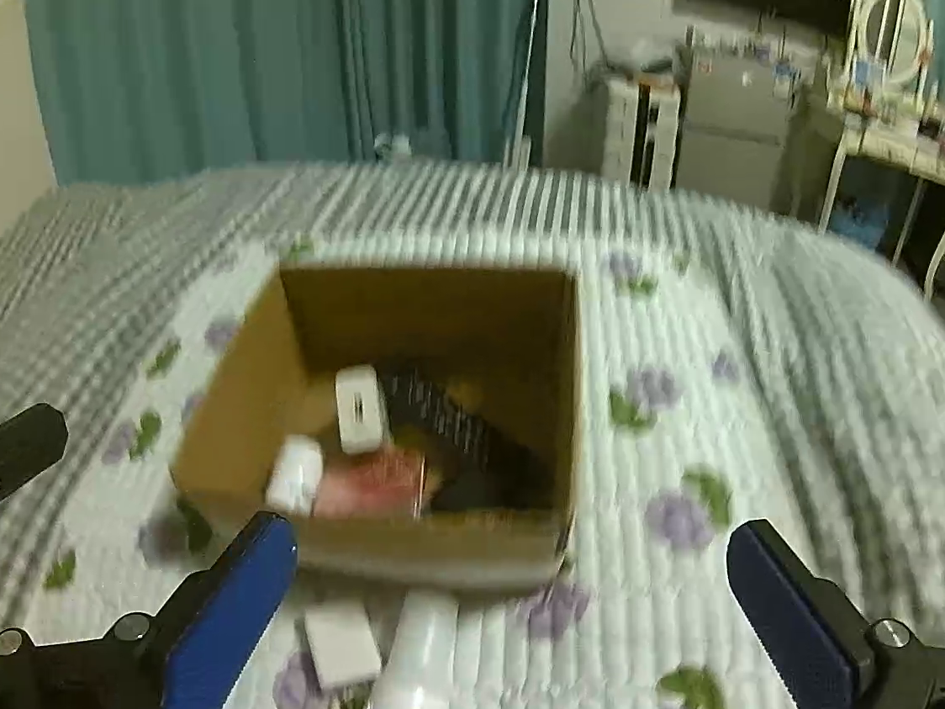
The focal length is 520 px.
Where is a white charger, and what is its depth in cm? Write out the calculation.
Position in the image: (361, 406)
Opposite edges: (354, 367), (366, 452)
Apparent size = sqrt((366 - 354)^2 + (452 - 367)^2) = 86 px
Physical size ≈ 5.8 cm
Distance from the camera = focal length * physical size / apparent size = 520 * 5.8 / 86 = 35.1 cm
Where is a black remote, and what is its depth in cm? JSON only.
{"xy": [447, 409], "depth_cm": 37.7}
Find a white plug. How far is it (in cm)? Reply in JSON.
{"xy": [341, 646], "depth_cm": 25.7}
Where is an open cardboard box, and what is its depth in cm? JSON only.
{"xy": [237, 409], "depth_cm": 30.5}
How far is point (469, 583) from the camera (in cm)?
28.0
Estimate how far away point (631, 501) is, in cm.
33.0
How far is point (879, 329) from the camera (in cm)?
38.3
